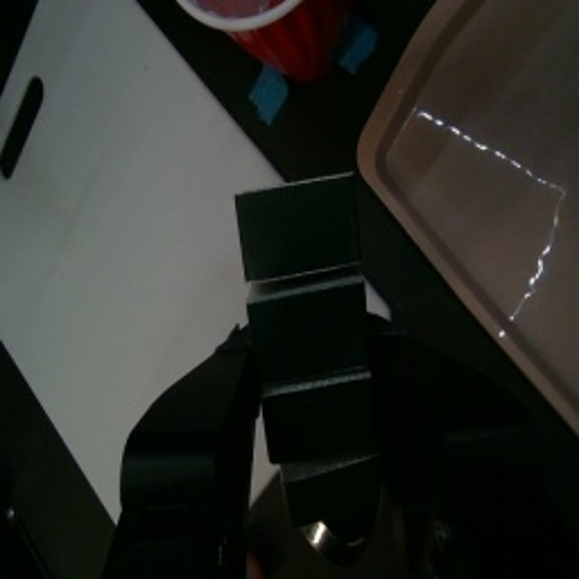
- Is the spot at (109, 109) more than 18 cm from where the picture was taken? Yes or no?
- Yes
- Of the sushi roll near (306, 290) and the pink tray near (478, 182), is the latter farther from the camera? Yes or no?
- Yes
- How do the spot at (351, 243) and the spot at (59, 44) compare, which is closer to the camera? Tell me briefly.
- The spot at (351, 243).
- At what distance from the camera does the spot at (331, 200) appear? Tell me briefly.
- 9.9 cm.
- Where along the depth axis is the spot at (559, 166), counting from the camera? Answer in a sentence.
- That's 21.3 cm.
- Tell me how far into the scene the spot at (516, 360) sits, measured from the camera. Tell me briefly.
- Around 22.1 cm.
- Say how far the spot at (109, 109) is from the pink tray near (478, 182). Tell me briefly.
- Approximately 30.8 cm.
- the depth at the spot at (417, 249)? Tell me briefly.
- About 24.1 cm from the camera.
